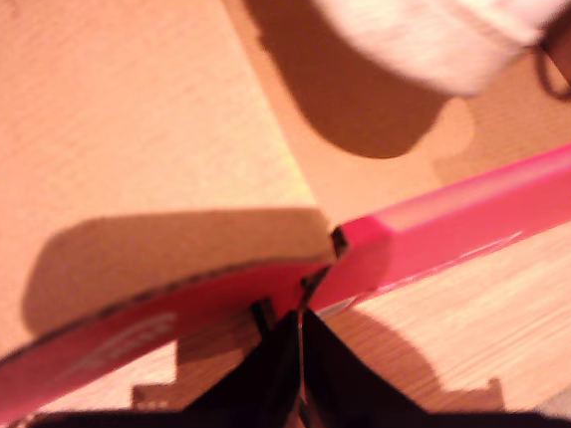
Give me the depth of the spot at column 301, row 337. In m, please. 0.115 meters.
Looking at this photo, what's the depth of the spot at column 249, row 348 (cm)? 18.5 centimeters.
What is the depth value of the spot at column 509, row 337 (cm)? 19.8 centimeters.
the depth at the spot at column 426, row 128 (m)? 0.236 meters.
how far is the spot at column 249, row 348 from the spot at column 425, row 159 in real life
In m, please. 0.127 meters.
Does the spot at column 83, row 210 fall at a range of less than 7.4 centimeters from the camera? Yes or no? No.
